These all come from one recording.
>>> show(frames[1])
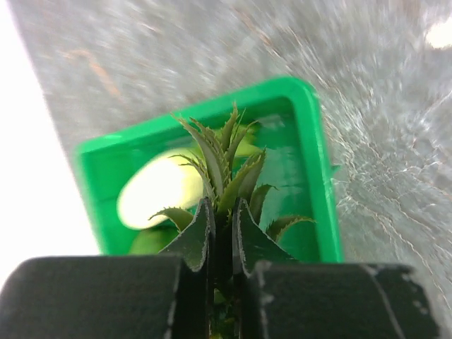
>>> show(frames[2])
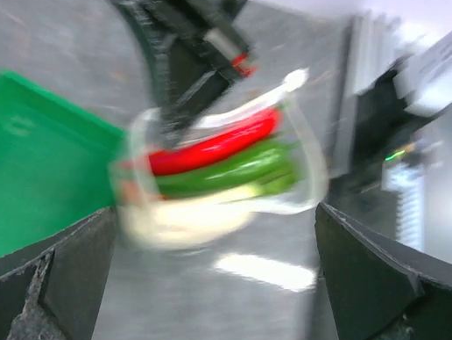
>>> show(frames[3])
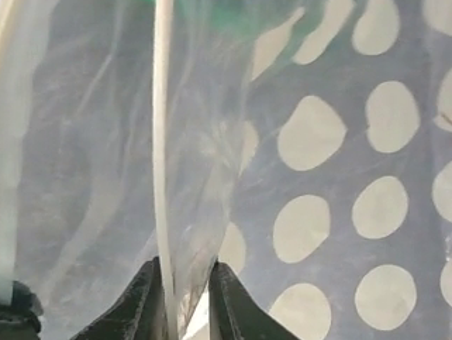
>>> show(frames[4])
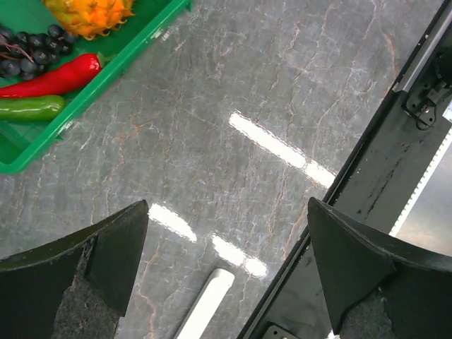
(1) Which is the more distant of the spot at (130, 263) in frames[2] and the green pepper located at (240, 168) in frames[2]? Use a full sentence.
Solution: Measured from the camera, the farther of the spot at (130, 263) in frames[2] and the green pepper located at (240, 168) in frames[2] is the spot at (130, 263) in frames[2].
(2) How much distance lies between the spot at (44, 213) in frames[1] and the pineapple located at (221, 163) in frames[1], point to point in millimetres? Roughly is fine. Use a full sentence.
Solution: Going straight from the spot at (44, 213) in frames[1] to the pineapple located at (221, 163) in frames[1] covers 364 mm.
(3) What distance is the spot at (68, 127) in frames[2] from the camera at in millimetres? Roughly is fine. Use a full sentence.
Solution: The distance between the lens and the spot at (68, 127) in frames[2] is 511 mm.
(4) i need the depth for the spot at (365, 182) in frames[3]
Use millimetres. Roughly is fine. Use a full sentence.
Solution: The spot at (365, 182) in frames[3] appears at a camera distance of 309 mm.
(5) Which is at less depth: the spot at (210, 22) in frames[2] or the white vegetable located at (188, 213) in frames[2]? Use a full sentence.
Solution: Of the spot at (210, 22) in frames[2] and the white vegetable located at (188, 213) in frames[2], the shallower in depth is the spot at (210, 22) in frames[2].
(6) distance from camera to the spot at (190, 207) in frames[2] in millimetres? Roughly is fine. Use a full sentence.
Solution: The distance between the lens and the spot at (190, 207) in frames[2] is 296 mm.
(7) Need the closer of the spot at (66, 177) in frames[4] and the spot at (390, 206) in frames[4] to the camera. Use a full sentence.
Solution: Checking the spot at (66, 177) in frames[4] against the spot at (390, 206) in frames[4], the one with less depth is the spot at (66, 177) in frames[4].
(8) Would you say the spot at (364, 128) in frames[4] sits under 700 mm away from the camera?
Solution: yep
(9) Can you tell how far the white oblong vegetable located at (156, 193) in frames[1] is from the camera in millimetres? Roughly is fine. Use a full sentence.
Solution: The camera is separated from the white oblong vegetable located at (156, 193) in frames[1] by 236 mm.
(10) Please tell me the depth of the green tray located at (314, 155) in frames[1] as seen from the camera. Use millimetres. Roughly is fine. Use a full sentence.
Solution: The range from the camera to the green tray located at (314, 155) in frames[1] is 152 mm.
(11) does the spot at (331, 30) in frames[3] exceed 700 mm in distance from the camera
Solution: nope
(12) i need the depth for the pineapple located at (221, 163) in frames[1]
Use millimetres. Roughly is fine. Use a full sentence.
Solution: The z-distance from the camera to the pineapple located at (221, 163) in frames[1] is 144 mm.
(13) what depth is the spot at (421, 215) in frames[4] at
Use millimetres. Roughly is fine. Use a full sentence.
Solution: The distance from the camera to the spot at (421, 215) in frames[4] is 475 mm.
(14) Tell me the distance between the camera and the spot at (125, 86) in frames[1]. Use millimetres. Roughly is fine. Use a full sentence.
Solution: The z-distance from the camera to the spot at (125, 86) in frames[1] is 310 mm.
